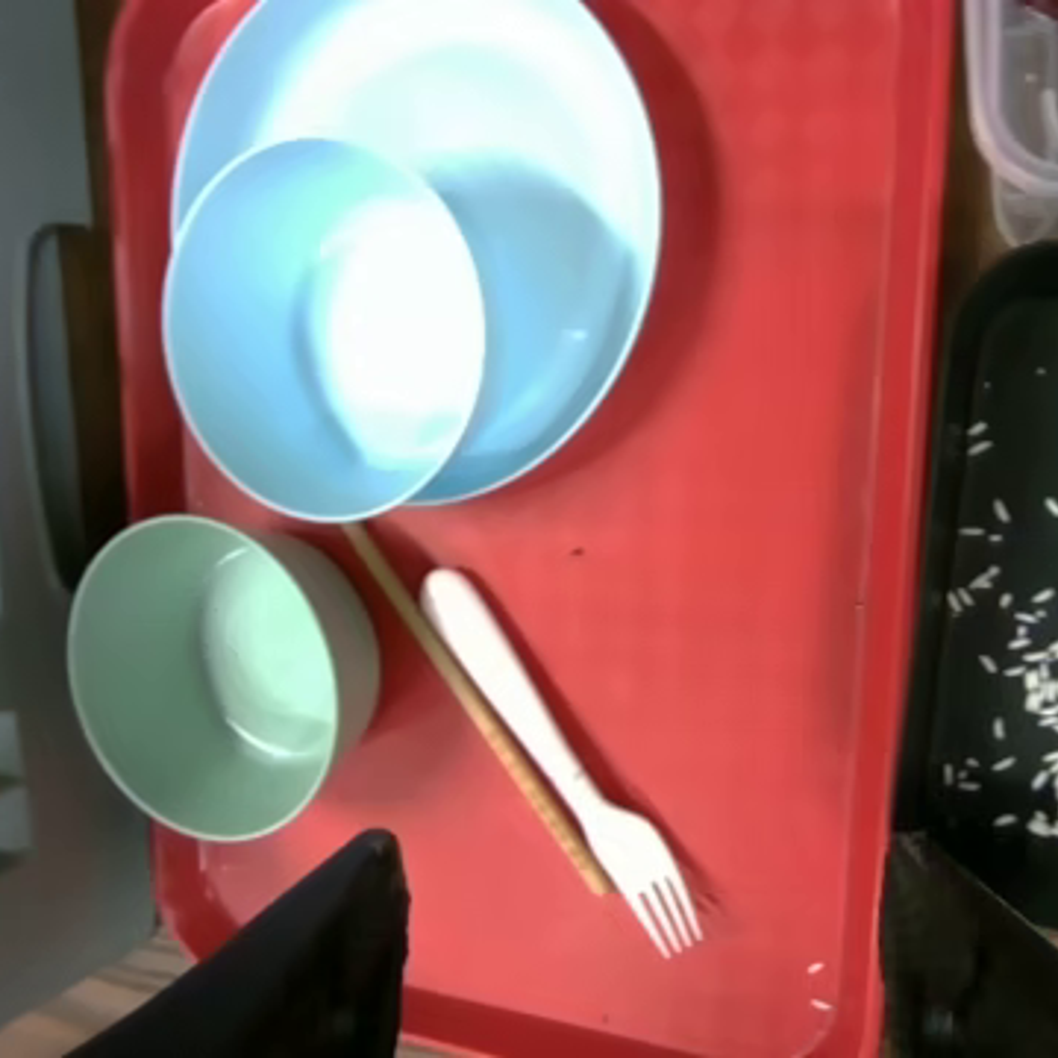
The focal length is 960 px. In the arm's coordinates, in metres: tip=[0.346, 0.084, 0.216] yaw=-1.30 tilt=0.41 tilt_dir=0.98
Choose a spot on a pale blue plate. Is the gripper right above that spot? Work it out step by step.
Pale blue plate: pixel (477, 86)
Spot straight below the gripper: (834, 556)
Error right in the image ~ -0.120 m
Error up in the image ~ 0.154 m
Image right, in the arm's axes = (cos(yaw), sin(yaw)) = (cos(-1.30), sin(-1.30)) = (0.267, -0.964)
Image up, in the arm's axes = (-sin(yaw), cos(yaw)) = (0.964, 0.267)
Move = error right * image right + error up * image up = -0.120 * (0.267, -0.964) + 0.154 * (0.964, 0.267) = (0.116, 0.157) m
New position = tip + move = (0.346, 0.084) + (0.116, 0.157) = (0.462, 0.241) m
Length of the move = sqrt(0.116**2 + 0.157**2) = 0.195 m
Lined up (within 0.02 m)? 0.195 >= 0.02, so no
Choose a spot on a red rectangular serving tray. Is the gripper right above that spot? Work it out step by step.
Red rectangular serving tray: pixel (692, 562)
Spot straight below the gripper: (834, 556)
Error right in the image ~ -0.047 m
Error up in the image ~ -0.004 m
Image right, in the arm's axes = (cos(yaw), sin(yaw)) = (cos(-1.30), sin(-1.30)) = (0.267, -0.964)
Image up, in the arm's axes = (-sin(yaw), cos(yaw)) = (0.964, 0.267)
Move = error right * image right + error up * image up = -0.047 * (0.267, -0.964) + (-0.004) * (0.964, 0.267) = (-0.016, 0.044) m
New position = tip + move = (0.346, 0.084) + (-0.016, 0.044) = (0.330, 0.128) m
Length of the move = sqrt((-0.016)**2 + 0.044**2) = 0.047 m
Lined up (within 0.02 m)? 0.047 >= 0.02, so no
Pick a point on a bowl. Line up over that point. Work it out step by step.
Bowl: pixel (221, 636)
Spot straight below the gripper: (834, 556)
Error right in the image ~ -0.243 m
Error up in the image ~ -0.043 m
Image right, in the arm's axes = (cos(yaw), sin(yaw)) = (cos(-1.30), sin(-1.30)) = (0.267, -0.964)
Image up, in the arm's axes = (-sin(yaw), cos(yaw)) = (0.964, 0.267)
Move = error right * image right + error up * image up = -0.243 * (0.267, -0.964) + (-0.043) * (0.964, 0.267) = (-0.106, 0.223) m
New position = tip + move = (0.346, 0.084) + (-0.106, 0.223) = (0.240, 0.307) m
Length of the move = sqrt((-0.106)**2 + 0.223**2) = 0.247 m
Lined up to begin with (within 0.02 m)? 0.247 >= 0.02, so no
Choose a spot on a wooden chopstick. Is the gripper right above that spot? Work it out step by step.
Wooden chopstick: pixel (515, 762)
Spot straight below the gripper: (834, 556)
Error right in the image ~ -0.111 m
Error up in the image ~ -0.079 m
Image right, in the arm's axes = (cos(yaw), sin(yaw)) = (cos(-1.30), sin(-1.30)) = (0.267, -0.964)
Image up, in the arm's axes = (-sin(yaw), cos(yaw)) = (0.964, 0.267)
Move = error right * image right + error up * image up = -0.111 * (0.267, -0.964) + (-0.079) * (0.964, 0.267) = (-0.106, 0.086) m
New position = tip + move = (0.346, 0.084) + (-0.106, 0.086) = (0.240, 0.170) m
Length of the move = sqrt((-0.106)**2 + 0.086**2) = 0.136 m
Lined up (within 0.02 m)? 0.136 >= 0.02, so no
